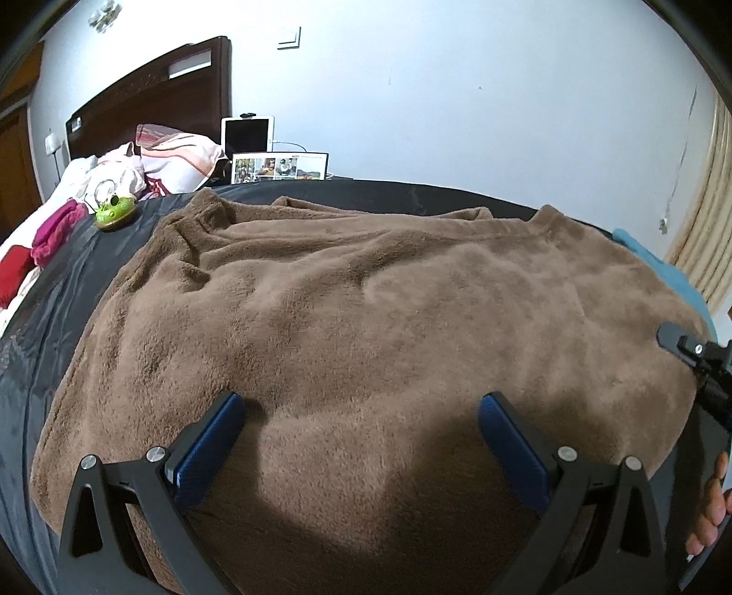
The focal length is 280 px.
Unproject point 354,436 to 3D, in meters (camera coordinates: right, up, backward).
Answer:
(-0.002, -0.046, -0.096)

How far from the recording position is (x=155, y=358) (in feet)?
0.332

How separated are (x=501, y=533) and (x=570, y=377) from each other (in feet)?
0.298

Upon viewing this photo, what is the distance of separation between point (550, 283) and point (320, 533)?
217mm

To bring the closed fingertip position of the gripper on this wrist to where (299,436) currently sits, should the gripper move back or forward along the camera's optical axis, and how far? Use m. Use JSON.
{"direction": "back", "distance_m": 0.035}

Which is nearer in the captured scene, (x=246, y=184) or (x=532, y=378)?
(x=532, y=378)

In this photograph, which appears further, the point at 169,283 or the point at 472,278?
the point at 472,278

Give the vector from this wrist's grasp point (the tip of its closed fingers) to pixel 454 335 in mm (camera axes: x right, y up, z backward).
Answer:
(48, 22, -7)

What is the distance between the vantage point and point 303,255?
0.192m

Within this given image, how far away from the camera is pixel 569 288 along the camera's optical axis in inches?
6.91

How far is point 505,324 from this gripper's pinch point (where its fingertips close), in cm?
8.9

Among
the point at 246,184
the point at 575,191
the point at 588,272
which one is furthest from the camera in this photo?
the point at 575,191

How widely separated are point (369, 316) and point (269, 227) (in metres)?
0.124

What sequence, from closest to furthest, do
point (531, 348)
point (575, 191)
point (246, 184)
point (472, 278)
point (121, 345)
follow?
point (121, 345), point (531, 348), point (472, 278), point (246, 184), point (575, 191)

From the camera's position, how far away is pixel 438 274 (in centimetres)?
17.3

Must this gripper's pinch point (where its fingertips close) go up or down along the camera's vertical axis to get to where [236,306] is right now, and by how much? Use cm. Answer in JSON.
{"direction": "up", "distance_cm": 3.7}

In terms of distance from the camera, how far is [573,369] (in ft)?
0.397

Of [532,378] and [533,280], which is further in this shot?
[533,280]

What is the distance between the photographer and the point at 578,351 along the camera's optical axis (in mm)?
131

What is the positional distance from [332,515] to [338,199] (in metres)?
0.332

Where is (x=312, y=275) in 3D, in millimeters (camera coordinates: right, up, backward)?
(-27, 21, -160)

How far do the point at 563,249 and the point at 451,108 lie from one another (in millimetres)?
709

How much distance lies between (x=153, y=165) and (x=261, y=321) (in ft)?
3.898

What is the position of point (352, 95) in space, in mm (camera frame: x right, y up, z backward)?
(-24, 693, -704)

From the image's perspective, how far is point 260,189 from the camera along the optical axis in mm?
341

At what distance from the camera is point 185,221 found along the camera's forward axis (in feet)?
0.599

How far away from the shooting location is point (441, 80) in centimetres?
60.8
